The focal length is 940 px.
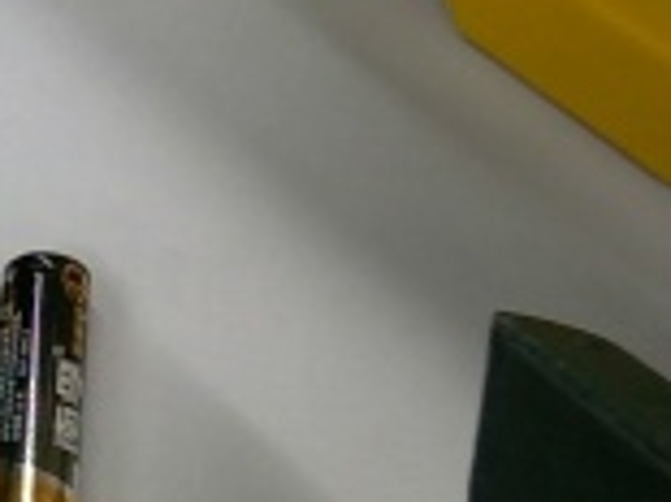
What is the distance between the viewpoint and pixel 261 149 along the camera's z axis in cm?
17.2

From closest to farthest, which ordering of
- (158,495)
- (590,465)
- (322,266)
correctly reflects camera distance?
(590,465)
(158,495)
(322,266)

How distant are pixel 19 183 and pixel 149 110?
0.028 m

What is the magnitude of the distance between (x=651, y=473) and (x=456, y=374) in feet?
0.262

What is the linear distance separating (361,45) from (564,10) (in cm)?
3.6

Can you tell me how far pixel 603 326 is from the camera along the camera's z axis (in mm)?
168

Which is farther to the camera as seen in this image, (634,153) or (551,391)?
(634,153)

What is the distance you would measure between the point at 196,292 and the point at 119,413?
0.082 feet

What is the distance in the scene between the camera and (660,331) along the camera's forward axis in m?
0.170

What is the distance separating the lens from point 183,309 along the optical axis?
0.153 metres

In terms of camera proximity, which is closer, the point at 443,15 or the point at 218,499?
the point at 218,499

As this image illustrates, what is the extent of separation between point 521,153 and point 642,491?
0.361 ft

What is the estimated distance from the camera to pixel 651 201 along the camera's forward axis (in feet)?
0.601

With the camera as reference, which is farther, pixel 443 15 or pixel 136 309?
pixel 443 15

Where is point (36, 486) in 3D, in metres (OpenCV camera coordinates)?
(-0.041, 0.033, 0.124)

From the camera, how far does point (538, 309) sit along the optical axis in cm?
16.7

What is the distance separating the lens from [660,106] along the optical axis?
17.6cm

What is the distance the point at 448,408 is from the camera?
15.4 cm

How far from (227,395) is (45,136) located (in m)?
0.058

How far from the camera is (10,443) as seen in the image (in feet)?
0.413

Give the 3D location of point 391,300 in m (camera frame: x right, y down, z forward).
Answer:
(0.008, 0.008, 0.162)

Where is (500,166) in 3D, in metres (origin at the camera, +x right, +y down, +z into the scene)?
(0.028, -0.015, 0.180)

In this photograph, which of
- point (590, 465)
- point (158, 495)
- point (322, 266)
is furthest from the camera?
point (322, 266)
